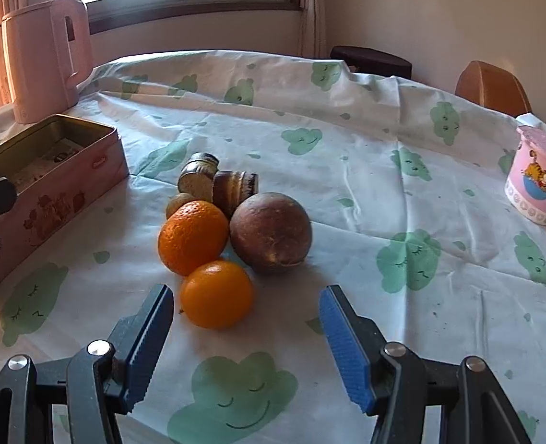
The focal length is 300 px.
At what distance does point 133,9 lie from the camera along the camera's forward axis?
98.8 cm

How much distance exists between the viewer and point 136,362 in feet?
0.23

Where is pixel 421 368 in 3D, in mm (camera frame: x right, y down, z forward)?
(42, 40, 67)

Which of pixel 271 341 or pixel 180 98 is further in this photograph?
pixel 180 98

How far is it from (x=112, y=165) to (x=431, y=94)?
40.2 cm

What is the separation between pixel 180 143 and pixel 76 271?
17.8 cm

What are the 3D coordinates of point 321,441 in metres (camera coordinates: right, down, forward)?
(0.026, 0.103, 0.109)

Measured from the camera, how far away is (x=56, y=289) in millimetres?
154

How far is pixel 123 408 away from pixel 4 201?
12.8cm

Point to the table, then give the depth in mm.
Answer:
(361,195), 247 mm

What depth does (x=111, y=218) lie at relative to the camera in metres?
0.21

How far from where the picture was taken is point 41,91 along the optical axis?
0.35 m

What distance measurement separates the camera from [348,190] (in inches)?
9.94

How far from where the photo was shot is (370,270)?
187 mm

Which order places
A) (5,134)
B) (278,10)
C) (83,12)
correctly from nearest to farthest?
(83,12), (5,134), (278,10)

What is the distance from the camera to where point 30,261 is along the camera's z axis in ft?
0.55

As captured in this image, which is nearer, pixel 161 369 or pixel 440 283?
pixel 161 369

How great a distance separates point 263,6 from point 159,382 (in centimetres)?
210.8
